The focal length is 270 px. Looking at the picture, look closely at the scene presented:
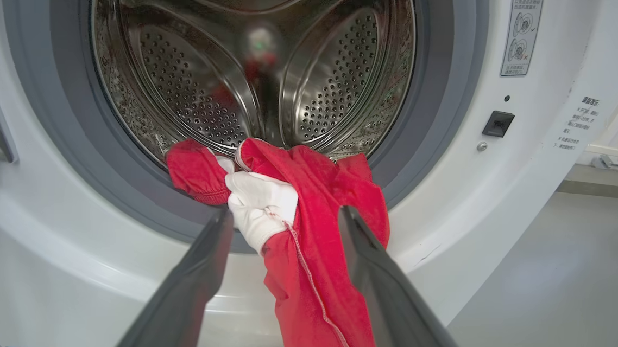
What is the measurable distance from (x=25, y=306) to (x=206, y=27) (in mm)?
416

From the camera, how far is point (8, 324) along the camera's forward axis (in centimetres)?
24.8

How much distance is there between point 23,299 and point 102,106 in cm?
20.9

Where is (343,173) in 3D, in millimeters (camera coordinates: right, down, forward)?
(32, 0, 252)

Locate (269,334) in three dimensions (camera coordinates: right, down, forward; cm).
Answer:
(-4.9, 19.8, 32.4)

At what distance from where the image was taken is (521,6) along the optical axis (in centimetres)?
17.2

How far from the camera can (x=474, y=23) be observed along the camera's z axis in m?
0.17

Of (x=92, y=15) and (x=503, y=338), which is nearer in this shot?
(x=92, y=15)

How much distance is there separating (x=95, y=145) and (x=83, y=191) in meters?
0.04

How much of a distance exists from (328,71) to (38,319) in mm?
508

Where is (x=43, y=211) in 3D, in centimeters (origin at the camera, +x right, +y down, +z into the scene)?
(-21.6, 3.1, 19.6)

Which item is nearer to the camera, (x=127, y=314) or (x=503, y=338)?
(x=127, y=314)

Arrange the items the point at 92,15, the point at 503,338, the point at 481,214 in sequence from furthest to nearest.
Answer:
the point at 503,338
the point at 481,214
the point at 92,15

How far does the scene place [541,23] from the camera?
0.18m

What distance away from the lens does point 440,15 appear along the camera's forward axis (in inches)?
7.10

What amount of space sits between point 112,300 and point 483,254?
0.38 metres

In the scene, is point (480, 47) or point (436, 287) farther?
point (436, 287)

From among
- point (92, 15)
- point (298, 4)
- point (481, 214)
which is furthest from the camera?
point (298, 4)

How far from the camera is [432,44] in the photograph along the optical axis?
0.20 meters

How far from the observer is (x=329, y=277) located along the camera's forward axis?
0.21m

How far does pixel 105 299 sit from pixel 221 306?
11.4cm

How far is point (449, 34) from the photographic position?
0.592 feet

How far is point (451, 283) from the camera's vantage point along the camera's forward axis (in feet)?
1.05
